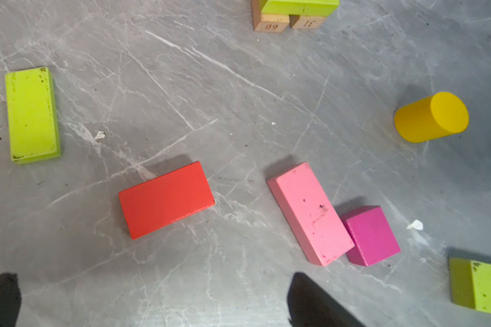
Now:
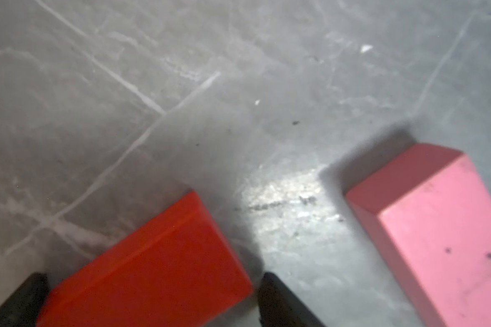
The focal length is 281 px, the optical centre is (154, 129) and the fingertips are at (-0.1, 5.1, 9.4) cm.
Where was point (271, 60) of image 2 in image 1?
[237, 119]
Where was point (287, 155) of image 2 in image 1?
[242, 158]
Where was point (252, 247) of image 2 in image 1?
[225, 198]
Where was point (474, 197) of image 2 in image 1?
[312, 180]
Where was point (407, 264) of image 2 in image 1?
[288, 202]
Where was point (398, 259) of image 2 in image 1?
[285, 201]
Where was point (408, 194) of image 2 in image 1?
[287, 172]
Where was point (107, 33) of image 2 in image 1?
[176, 95]
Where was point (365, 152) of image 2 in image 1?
[274, 164]
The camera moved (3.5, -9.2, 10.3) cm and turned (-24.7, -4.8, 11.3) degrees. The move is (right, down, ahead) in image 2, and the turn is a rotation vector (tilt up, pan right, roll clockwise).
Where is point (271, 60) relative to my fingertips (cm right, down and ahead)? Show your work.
In image 1: (237, 119)
Lens distortion: small
With the camera's turn undone = (237, 119) rotated by (24.7, 4.8, -11.3) degrees = (259, -37)
Disparity in y = -37 - 60 = -97 px
Pixels from centre = -37 - 129 = -166 px
Depth = (focal length · move down - pixels from centre · move ahead) / disparity = (281 · (-9.2) - (-166) · 10.3) / (-97) = (-2585.2 - (-1709.8)) / (-97) = -875.4 / (-97) = 9.0 cm
Right of the camera = (x - centre x) · depth / focal length = (271 - 154) · 9.0 / 281 = 3.7 cm
Down from the camera = (y - centre y) · depth / focal length = (60 - 129) · 9.0 / 281 = -2.2 cm
From the fingertips = (right, down, depth) - fingertips = (3.7, -2.2, 9.0) - (-0.1, 5.1, 9.4) = (3.8, -7.3, -0.4) cm
Would closing now pinch that exact spot? no
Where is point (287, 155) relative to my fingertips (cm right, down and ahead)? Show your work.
In image 1: (242, 158)
Lens distortion: small
With the camera's turn undone = (242, 158) rotated by (24.7, 4.8, -11.3) degrees = (267, 10)
Disparity in y = 10 - 155 = -145 px
Pixels from centre = 10 - 129 = -119 px
Depth = (focal length · move down - pixels from centre · move ahead) / disparity = (281 · (-9.2) - (-119) · 10.3) / (-145) = (-2585.2 - (-1225.7)) / (-145) = -1359.5 / (-145) = 9.4 cm
Right of the camera = (x - centre x) · depth / focal length = (287 - 154) · 9.4 / 281 = 4.4 cm
Down from the camera = (y - centre y) · depth / focal length = (155 - 129) · 9.4 / 281 = 0.9 cm
From the fingertips = (right, down, depth) - fingertips = (4.4, 0.9, 9.4) - (-0.1, 5.1, 9.4) = (4.5, -4.2, 0.0) cm
Would closing now pinch that exact spot? no
